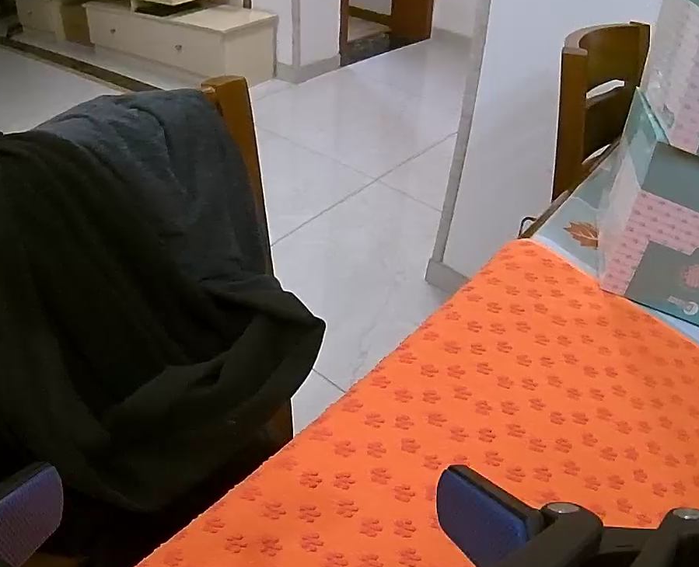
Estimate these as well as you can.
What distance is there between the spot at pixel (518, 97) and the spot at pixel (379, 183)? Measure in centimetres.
86.8cm
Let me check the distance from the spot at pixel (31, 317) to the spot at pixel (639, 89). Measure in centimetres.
52.9cm
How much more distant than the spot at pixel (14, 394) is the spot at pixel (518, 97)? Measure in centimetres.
87.6cm
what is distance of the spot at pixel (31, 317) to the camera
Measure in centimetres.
31.9cm
